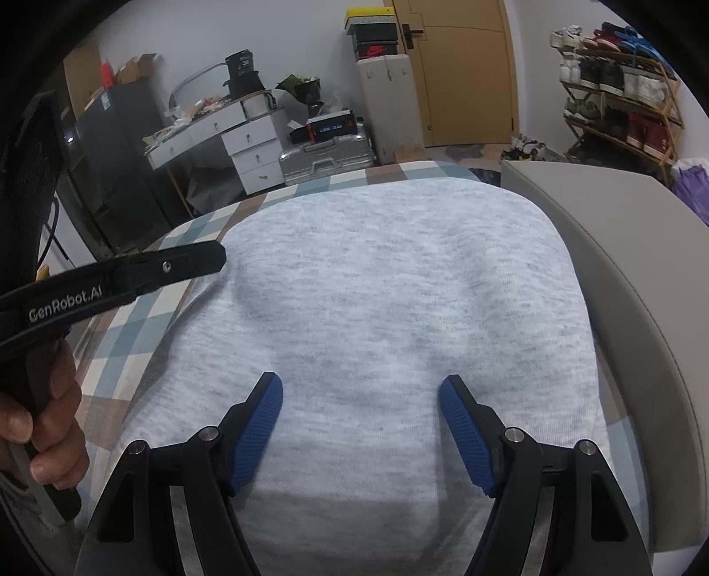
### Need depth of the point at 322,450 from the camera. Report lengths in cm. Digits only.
9.9

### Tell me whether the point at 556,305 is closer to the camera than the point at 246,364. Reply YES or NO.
YES

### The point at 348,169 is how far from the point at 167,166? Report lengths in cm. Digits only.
130.8

